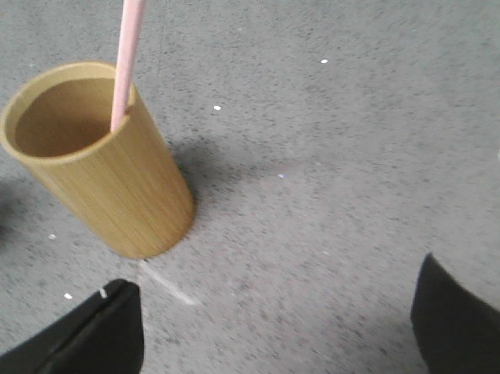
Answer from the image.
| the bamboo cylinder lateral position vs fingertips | 94 millimetres to the left |
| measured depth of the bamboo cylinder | 253 millimetres |
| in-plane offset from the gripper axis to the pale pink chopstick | 67 millimetres to the left, 67 millimetres up |
